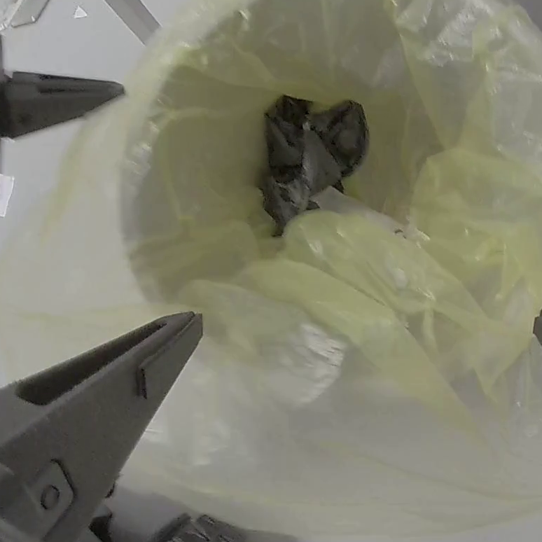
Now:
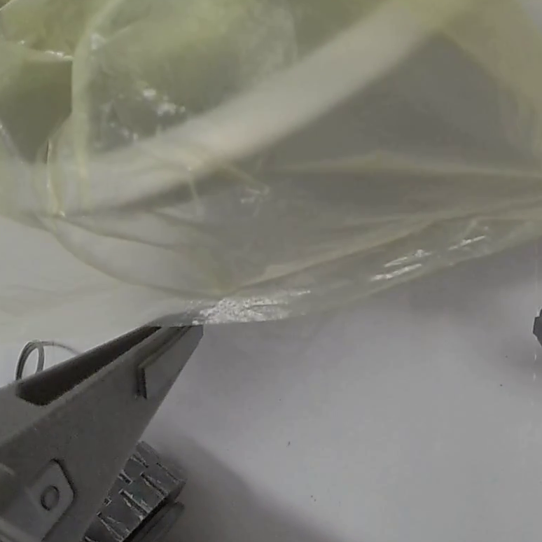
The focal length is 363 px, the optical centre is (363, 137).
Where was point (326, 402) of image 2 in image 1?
[378, 473]
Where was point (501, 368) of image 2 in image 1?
[520, 445]
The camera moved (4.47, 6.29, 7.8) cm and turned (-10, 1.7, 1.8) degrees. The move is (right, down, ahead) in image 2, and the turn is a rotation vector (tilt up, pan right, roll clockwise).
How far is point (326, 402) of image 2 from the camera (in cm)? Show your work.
In image 1: (378, 473)
Lens distortion: too large to triangulate
Depth ≈ 24.9 cm
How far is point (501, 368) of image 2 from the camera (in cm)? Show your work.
In image 1: (520, 445)
Lens distortion: too large to triangulate
Depth ≈ 24.2 cm
